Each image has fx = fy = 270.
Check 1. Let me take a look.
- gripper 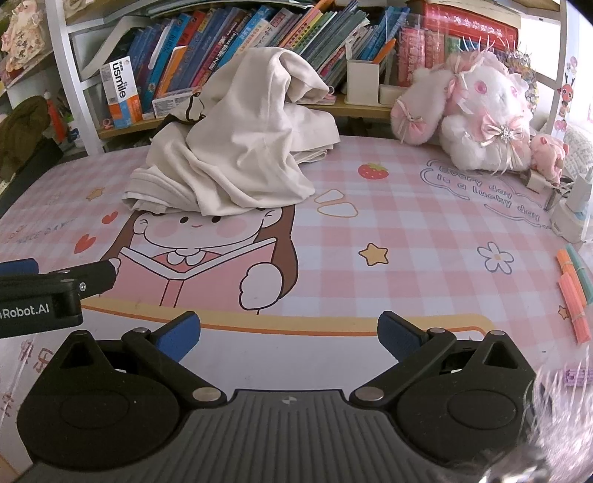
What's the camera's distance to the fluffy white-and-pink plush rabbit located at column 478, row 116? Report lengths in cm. 26.5
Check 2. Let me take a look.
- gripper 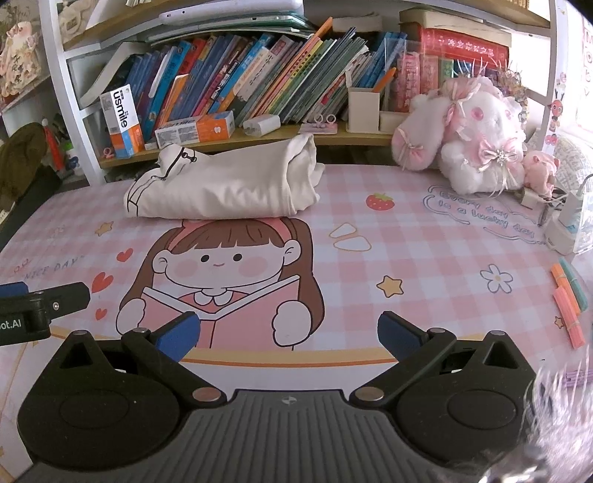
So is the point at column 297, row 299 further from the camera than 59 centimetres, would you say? no
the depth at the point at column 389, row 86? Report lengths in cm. 38.8
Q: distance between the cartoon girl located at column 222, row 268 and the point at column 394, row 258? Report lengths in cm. 17.6
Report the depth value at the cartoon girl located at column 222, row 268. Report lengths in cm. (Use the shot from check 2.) 27.9
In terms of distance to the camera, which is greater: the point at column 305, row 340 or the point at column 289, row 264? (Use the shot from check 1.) point at column 289, row 264
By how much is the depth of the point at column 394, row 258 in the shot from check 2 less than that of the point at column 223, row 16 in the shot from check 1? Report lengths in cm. 8.2
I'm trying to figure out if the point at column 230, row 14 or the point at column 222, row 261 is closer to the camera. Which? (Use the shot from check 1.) point at column 222, row 261
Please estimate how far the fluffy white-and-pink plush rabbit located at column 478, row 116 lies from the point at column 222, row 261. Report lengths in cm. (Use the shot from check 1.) 35.7
